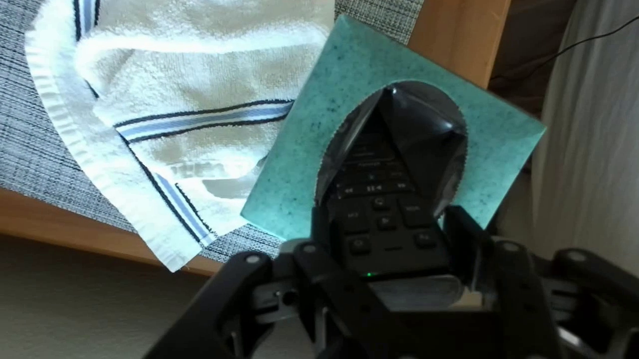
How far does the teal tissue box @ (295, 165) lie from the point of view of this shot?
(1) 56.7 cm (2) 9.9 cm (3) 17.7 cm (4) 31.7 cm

3

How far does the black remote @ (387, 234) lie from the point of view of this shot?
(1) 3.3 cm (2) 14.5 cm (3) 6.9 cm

2

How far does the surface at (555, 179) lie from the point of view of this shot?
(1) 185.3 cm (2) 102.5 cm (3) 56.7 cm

3

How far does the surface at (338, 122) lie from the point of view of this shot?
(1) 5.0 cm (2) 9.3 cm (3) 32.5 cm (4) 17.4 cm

4

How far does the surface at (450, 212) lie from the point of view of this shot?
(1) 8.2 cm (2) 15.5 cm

2

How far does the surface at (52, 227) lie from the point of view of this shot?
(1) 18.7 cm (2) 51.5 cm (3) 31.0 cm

3

